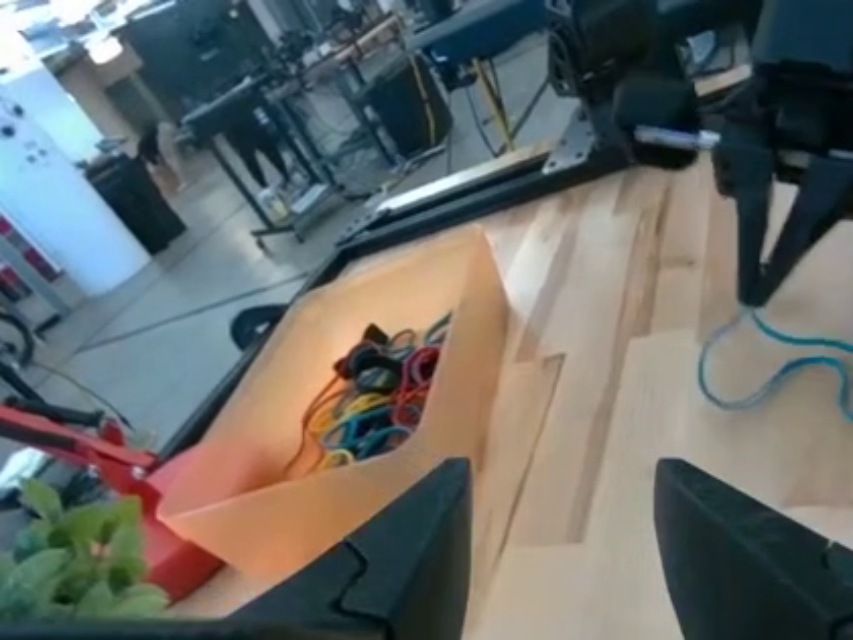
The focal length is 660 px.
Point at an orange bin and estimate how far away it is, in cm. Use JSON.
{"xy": [267, 521], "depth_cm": 36.2}
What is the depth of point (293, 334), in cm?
56.1
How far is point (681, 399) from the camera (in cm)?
35.5
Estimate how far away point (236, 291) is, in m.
4.139
